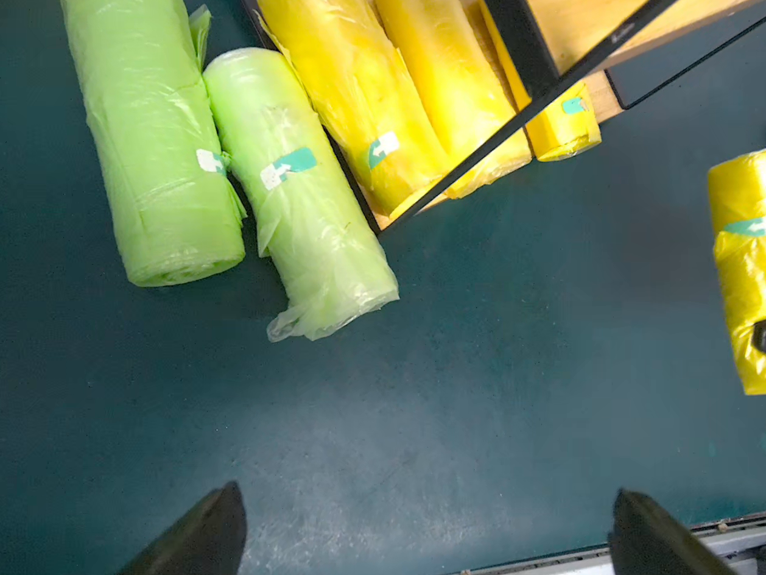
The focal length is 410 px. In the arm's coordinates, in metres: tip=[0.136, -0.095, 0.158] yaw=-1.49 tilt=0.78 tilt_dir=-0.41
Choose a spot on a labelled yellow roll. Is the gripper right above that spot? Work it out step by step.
Labelled yellow roll: pixel (421, 13)
Where the gripper would land: (316, 430)
Offset right in the image ≈ 0.039 m
Offset up in the image ≈ 0.221 m
Image right, in the arm's axes = (cos(yaw), sin(yaw)) = (cos(-1.49), sin(-1.49)) = (0.081, -0.997)
Image up, in the arm's axes = (-sin(yaw), cos(yaw)) = (0.997, 0.081)
Move = offset right × image right + offset up × image up = 0.039 × (0.081, -0.997) + 0.221 × (0.997, 0.081) = (0.223, -0.021) m
Goal = tip + move = (0.136, -0.095) + (0.223, -0.021) = (0.359, -0.116) m
Distance to move = √(0.223² + (-0.021)²) = 0.224 m
Lined up (within 0.02 m)? 0.224 ≥ 0.02, so no
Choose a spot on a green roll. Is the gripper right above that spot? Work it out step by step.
Green roll: pixel (178, 213)
Where the gripper would land: (316, 430)
Offset right in the image ≈ -0.072 m
Offset up in the image ≈ 0.094 m
Image right, in the arm's axes = (cos(yaw), sin(yaw)) = (cos(-1.49), sin(-1.49)) = (0.081, -0.997)
Image up, in the arm's axes = (-sin(yaw), cos(yaw)) = (0.997, 0.081)
Move = offset right × image right + offset up × image up = -0.072 × (0.081, -0.997) + 0.094 × (0.997, 0.081) = (0.088, 0.079) m
Goal = tip + move = (0.136, -0.095) + (0.088, 0.079) = (0.224, -0.016) m
Distance to move = √(0.088² + 0.079²) = 0.118 m
Lined up (within 0.02 m)? 0.118 ≥ 0.02, so no
